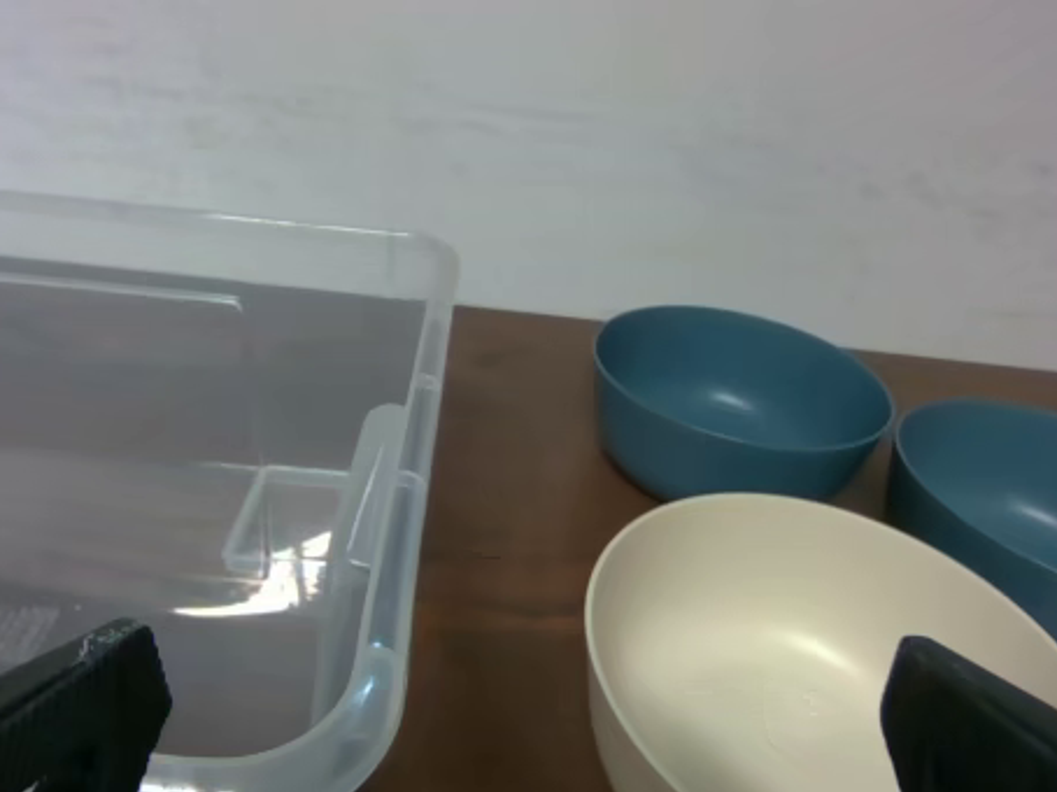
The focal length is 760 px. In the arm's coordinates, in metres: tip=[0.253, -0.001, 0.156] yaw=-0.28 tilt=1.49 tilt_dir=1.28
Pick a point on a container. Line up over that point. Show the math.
Container: pixel (108, 392)
Going straight down, the gripper lands: below the image
Offset right in the image ≈ -0.197 m
Offset up in the image ≈ 0.270 m
Image right, in the arm's axes = (cos(yaw), sin(yaw)) = (cos(-0.28), sin(-0.28)) = (0.961, -0.276)
Image up, in the arm's axes = (-sin(yaw), cos(yaw)) = (0.276, 0.961)
Move = offset right × image right + offset up × image up = -0.197 × (0.961, -0.276) + 0.270 × (0.276, 0.961) = (-0.115, 0.314) m
Goal = tip + move = (0.253, -0.001) + (-0.115, 0.314) = (0.138, 0.313) m
Length of the move = √((-0.115)² + 0.314²) = 0.334 m
Lined up before moving (within 0.02 m)? 0.334 ≥ 0.02, so no
